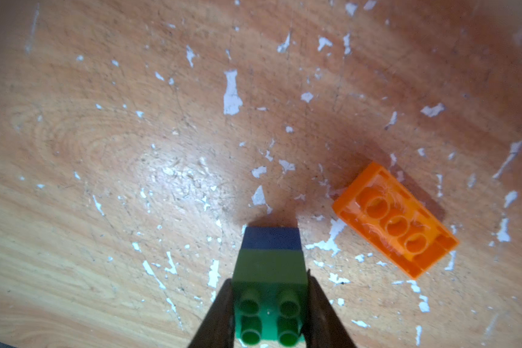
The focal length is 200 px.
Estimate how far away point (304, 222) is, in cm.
12.3
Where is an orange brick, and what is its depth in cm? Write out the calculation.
Position in the image: (377, 208)
Endpoints: (352, 182), (434, 263)
Apparent span = sqrt((434 - 352)**2 + (263 - 182)**2) = 115 px
True span ~ 6.5 cm
Depth = focal length * true span / apparent span = 200 * 6.5 / 115 = 11.3 cm
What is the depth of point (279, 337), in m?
0.084
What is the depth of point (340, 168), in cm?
11.3
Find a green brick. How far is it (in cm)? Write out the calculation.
Position in the image: (269, 278)
Endpoints: (234, 297), (307, 297)
Apparent span = 307 - 234 = 73 px
True span ~ 3.0 cm
Depth = focal length * true span / apparent span = 200 * 3.0 / 73 = 8.2 cm
